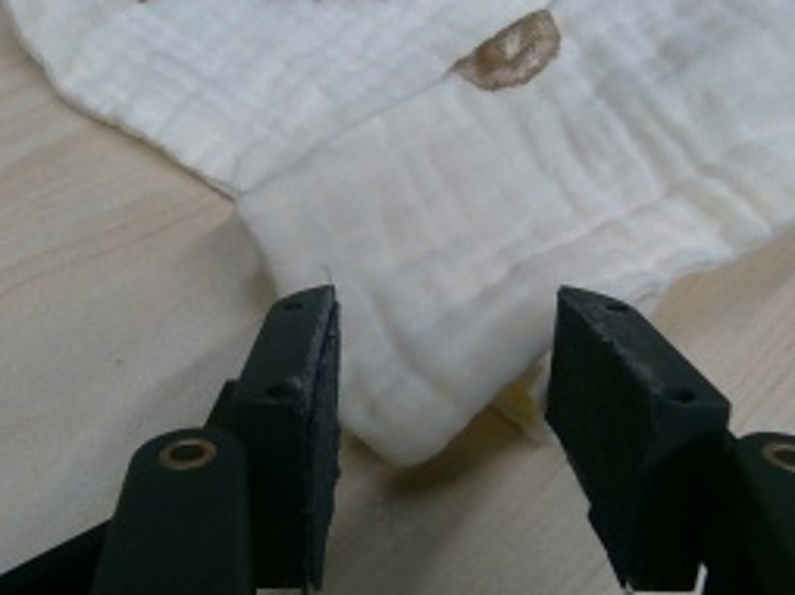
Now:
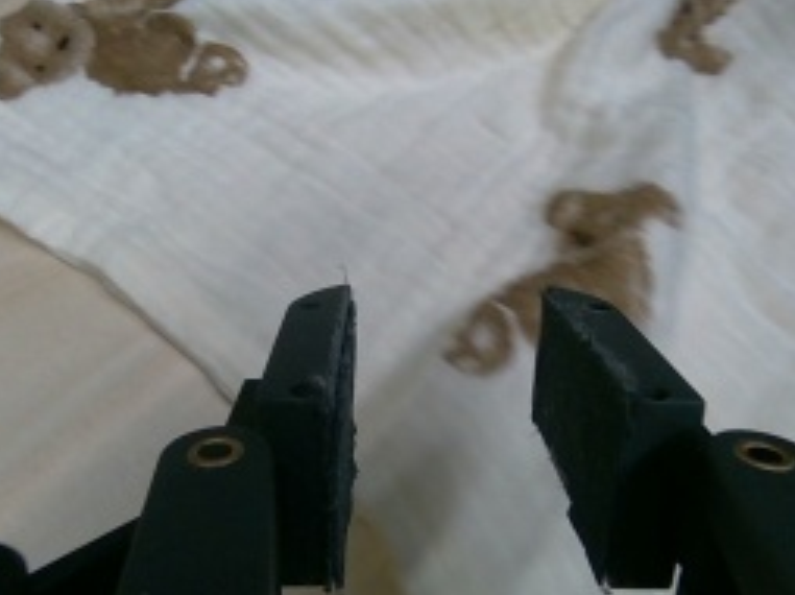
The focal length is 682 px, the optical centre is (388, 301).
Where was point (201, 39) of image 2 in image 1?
out of view
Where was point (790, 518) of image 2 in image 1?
on the gripper
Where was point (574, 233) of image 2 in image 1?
out of view
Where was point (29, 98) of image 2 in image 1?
out of view
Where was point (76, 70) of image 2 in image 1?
out of view
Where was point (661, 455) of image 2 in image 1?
on the gripper
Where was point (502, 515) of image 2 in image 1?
hidden
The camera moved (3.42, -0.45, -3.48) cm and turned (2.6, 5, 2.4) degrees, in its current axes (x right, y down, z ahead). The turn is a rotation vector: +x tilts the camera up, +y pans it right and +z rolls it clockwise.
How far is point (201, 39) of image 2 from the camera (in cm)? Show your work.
Match in image 1: out of view, so can't triangulate
Depth ≈ 21.3 cm
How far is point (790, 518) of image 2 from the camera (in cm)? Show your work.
Match in image 1: it moves with the camera, so can't triangulate
Depth ≈ 6.1 cm
